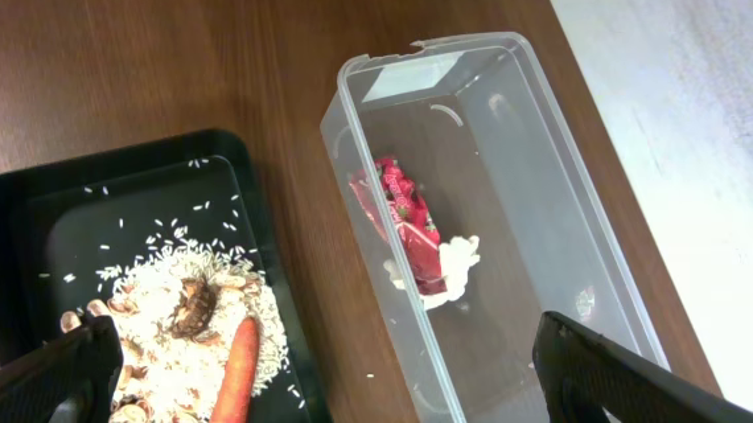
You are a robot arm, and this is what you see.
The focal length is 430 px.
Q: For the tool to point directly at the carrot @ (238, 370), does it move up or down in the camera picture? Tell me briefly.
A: Down, as the camera sees it.
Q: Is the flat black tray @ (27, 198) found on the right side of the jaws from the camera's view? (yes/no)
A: No.
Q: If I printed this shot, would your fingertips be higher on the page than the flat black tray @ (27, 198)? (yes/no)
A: No.
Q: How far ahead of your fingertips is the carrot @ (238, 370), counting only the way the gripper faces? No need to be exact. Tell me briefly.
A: Something like 15cm.
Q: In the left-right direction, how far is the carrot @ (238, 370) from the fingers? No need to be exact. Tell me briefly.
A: Probably 7cm left.
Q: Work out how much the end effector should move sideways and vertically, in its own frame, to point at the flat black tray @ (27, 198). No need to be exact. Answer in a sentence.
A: Shift 23cm left and 8cm down.
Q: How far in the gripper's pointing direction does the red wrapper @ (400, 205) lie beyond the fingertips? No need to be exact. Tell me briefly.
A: 28cm forward.
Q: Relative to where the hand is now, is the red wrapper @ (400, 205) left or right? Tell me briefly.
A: Right, no doubt.
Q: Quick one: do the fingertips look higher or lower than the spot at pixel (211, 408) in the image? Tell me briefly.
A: In the image, the fingertips appear higher than the spot at pixel (211, 408).
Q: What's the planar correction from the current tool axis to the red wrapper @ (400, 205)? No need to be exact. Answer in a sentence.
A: Shift 6cm right and 12cm down.
